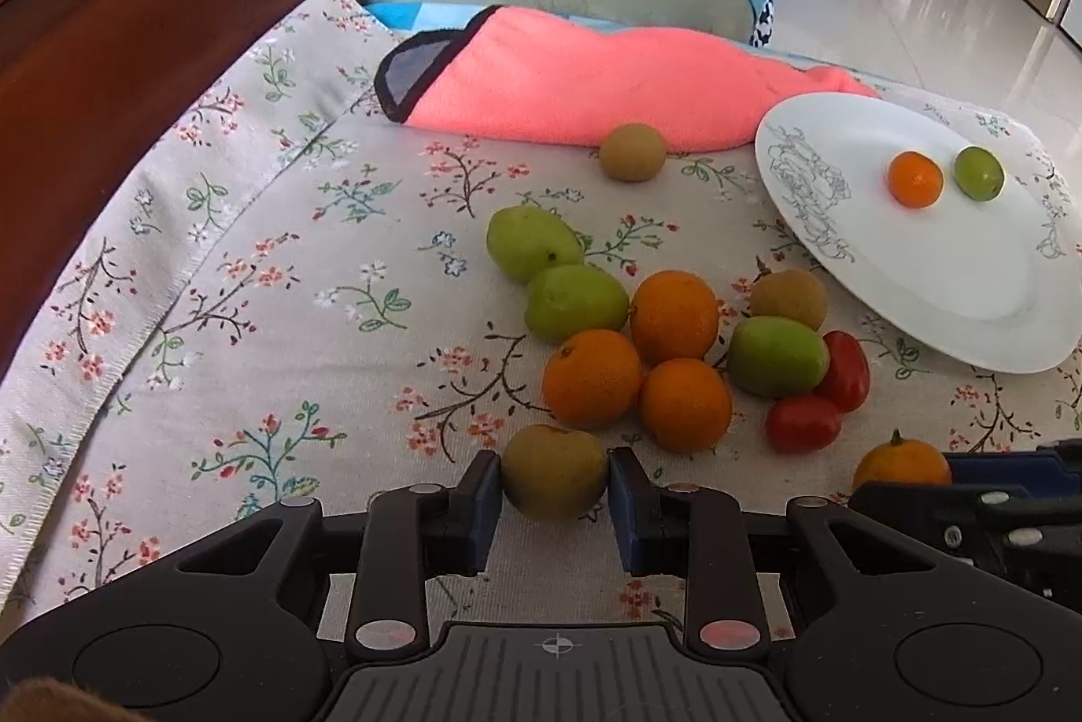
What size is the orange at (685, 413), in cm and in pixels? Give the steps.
Real span: about 2.9 cm
Edges: (685, 358), (685, 453)
Apparent span = 453 - 358 = 95 px
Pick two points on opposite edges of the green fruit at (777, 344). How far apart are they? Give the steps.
Real span: about 2.7 cm
Edges: (777, 316), (777, 397)
Apparent span = 397 - 316 = 81 px
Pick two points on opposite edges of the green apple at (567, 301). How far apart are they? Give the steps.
Real span: about 3.4 cm
Edges: (526, 311), (624, 289)
Apparent span = sqrt((624 - 526)^2 + (311 - 289)^2) = 100 px
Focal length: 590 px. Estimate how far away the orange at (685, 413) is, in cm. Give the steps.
Distance = focal length * real span / apparent span = 590 * 2.9 / 95 = 18.0 cm
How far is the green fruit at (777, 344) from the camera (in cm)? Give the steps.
Distance = focal length * real span / apparent span = 590 * 2.7 / 81 = 19.7 cm
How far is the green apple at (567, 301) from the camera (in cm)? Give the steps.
Distance = focal length * real span / apparent span = 590 * 3.4 / 100 = 20.1 cm
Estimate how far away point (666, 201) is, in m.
0.263
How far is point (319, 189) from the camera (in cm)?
25.8
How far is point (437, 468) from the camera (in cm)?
17.9
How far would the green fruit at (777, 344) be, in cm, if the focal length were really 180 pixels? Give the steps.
Distance = focal length * real span / apparent span = 180 * 2.7 / 81 = 6.0 cm
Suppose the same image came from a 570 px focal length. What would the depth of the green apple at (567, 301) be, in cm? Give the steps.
Distance = focal length * real span / apparent span = 570 * 3.4 / 100 = 19.4 cm
